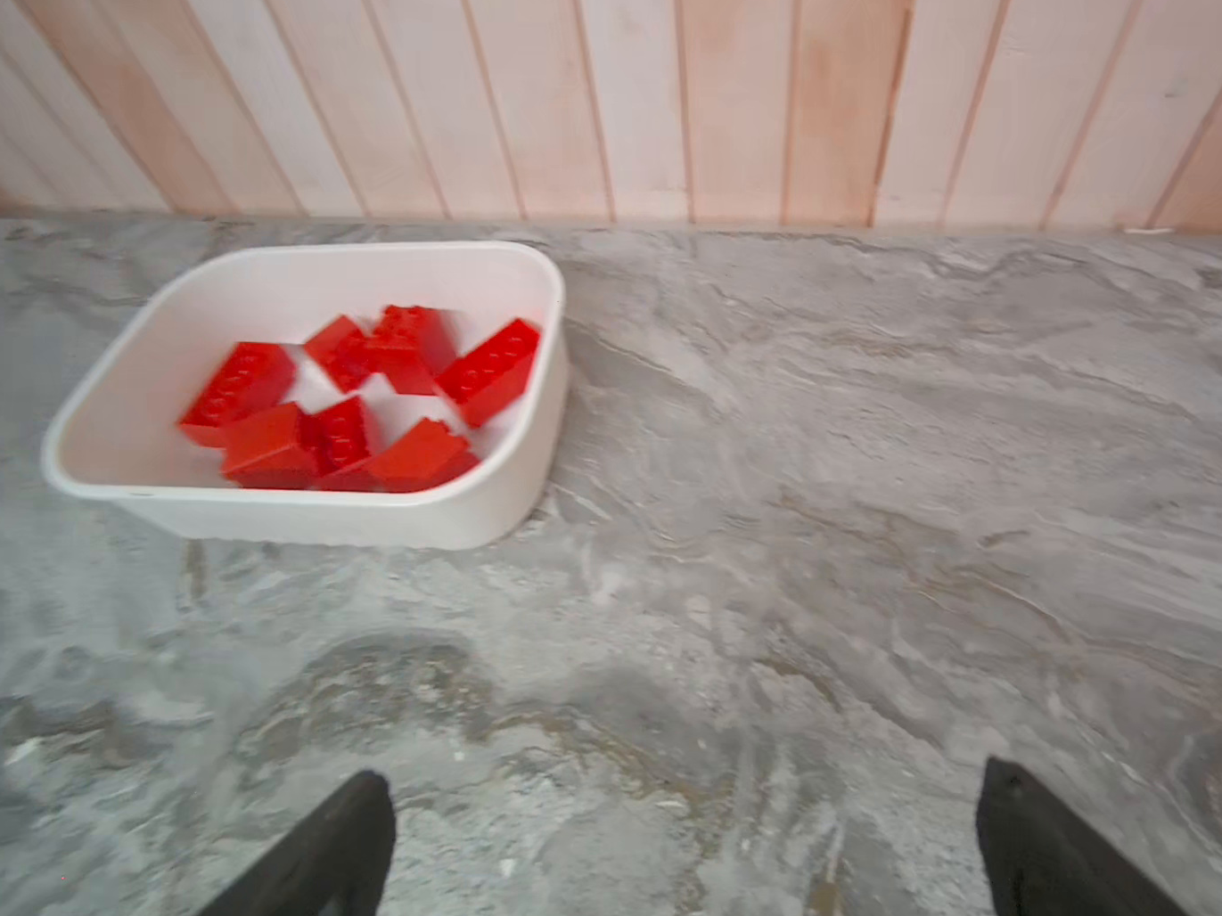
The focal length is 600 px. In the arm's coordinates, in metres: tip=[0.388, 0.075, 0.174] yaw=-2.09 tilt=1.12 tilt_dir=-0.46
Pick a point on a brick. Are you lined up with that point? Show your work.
Brick: at (250, 380)
Where the gripper would land, going straight down: (718, 882)
Error right in the image: about -0.268 m
Error up in the image: about 0.237 m
Image right, in the arm's axes = (cos(yaw), sin(yaw)) = (cos(-2.09), sin(-2.09)) = (-0.496, -0.868)
Image up, in the arm's axes = (-sin(yaw), cos(yaw)) = (0.868, -0.496)
Move = error right * image right + error up * image up = -0.268 * (-0.496, -0.868) + 0.237 * (0.868, -0.496) = (0.339, 0.115) m
Goal = tip + move = (0.388, 0.075) + (0.339, 0.115) = (0.727, 0.190) m
Distance to move = sqrt(0.339^2 + 0.115^2) = 0.358 m
Lined up (within 0.02 m)? 0.358 >= 0.02, so no
